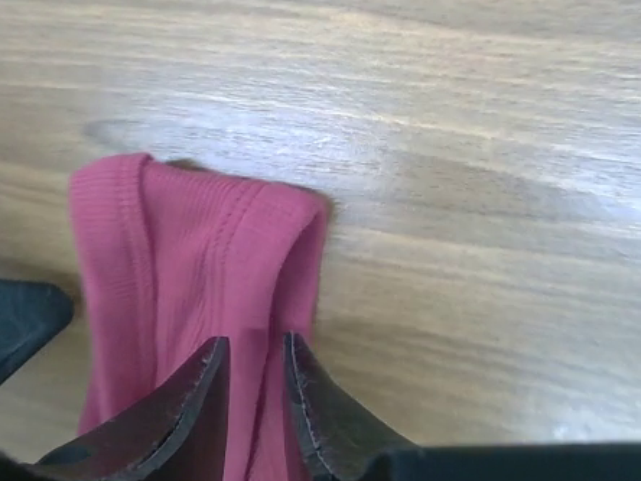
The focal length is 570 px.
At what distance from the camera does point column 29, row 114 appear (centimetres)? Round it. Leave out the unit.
18
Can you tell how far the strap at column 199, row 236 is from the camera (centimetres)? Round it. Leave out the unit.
16
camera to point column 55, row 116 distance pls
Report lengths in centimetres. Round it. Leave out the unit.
17
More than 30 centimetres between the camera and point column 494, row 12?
No
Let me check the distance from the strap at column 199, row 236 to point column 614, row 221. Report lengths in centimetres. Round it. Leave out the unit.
11
